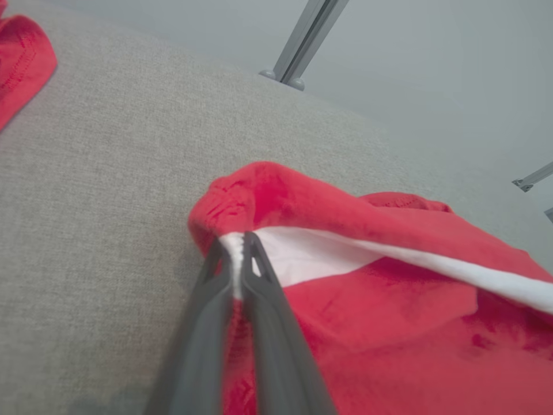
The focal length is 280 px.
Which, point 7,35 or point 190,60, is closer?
point 7,35

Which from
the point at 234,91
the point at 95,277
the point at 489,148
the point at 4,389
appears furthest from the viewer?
the point at 489,148

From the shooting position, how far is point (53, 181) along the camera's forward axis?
0.399ft

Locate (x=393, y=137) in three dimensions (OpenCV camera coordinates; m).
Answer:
(0.144, -0.086, 0.371)

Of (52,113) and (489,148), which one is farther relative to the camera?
(489,148)

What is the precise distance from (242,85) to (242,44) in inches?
13.67

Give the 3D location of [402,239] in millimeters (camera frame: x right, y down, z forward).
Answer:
(55, 14, 131)

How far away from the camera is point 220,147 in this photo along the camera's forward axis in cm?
19.2

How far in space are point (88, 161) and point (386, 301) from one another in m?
0.16

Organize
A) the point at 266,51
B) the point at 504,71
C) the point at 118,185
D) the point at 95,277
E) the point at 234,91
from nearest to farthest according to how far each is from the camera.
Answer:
the point at 95,277, the point at 118,185, the point at 234,91, the point at 266,51, the point at 504,71

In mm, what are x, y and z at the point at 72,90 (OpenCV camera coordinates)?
(-124, -72, 160)

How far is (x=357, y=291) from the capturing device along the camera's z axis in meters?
0.13

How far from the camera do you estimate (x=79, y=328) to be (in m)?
0.10

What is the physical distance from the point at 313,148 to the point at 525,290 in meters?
0.17

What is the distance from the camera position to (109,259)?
115 mm

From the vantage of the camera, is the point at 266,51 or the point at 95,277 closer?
the point at 95,277

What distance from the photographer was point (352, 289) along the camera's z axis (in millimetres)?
133

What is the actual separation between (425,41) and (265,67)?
336 millimetres

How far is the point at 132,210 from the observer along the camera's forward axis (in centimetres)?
13.3

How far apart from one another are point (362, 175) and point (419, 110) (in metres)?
0.62

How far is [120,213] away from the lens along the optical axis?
0.425ft

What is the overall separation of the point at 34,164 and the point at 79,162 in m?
0.02

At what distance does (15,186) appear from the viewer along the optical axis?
0.11m
